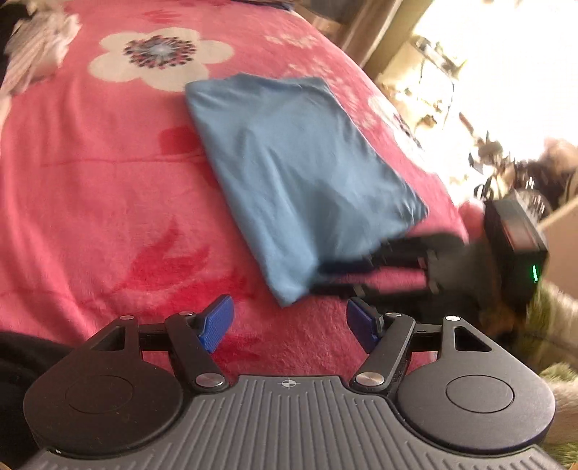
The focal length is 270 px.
Find the depth of the spot at (135, 73). Reply in plain English.
The z-distance from the camera to the spot at (135, 73) is 28.5 centimeters.
Distance between the pink floral fleece blanket located at (90, 188) and the folded light-blue cotton garment located at (296, 173) please
Reply in plain English.
The distance from the pink floral fleece blanket located at (90, 188) to the folded light-blue cotton garment located at (296, 173) is 21.1 centimeters.
What distance separates the spot at (204, 192) from the camera? Reply in plain English.
The spot at (204, 192) has a depth from the camera of 24.8 centimeters.
